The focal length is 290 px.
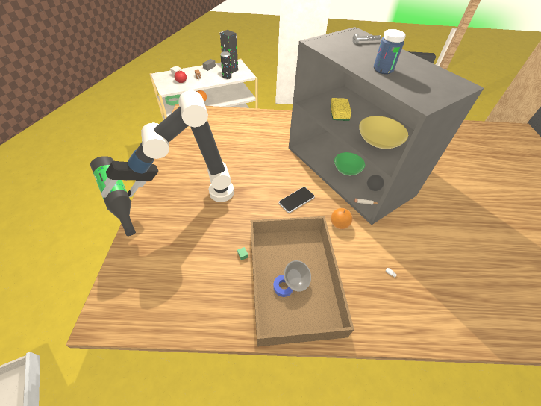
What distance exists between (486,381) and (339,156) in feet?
4.108

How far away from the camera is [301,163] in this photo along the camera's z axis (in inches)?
51.30

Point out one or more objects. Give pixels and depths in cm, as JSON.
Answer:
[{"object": "bowl", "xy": [297, 275], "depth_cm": 92.4}, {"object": "jar", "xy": [389, 51], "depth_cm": 81.0}, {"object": "bottle", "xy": [115, 195], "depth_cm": 98.0}]

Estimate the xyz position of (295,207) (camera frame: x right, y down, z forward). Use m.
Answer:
(0.097, 0.015, 1.129)

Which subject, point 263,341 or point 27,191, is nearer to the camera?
point 263,341

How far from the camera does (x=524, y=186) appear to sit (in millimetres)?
1251

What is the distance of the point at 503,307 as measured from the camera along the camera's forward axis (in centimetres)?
90.5

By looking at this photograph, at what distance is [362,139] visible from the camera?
3.389ft

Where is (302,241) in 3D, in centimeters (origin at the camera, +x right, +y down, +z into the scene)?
(11.5, 13.6, 103.6)

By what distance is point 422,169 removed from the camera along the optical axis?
1004mm

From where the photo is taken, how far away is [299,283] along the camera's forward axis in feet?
3.005

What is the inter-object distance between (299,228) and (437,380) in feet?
3.377

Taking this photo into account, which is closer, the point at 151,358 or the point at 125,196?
the point at 125,196

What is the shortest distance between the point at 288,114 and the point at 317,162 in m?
0.402

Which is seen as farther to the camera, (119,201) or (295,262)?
(119,201)

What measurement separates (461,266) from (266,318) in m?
0.694

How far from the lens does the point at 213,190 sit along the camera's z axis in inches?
44.66

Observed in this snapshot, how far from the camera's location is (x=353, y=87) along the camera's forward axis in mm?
1236
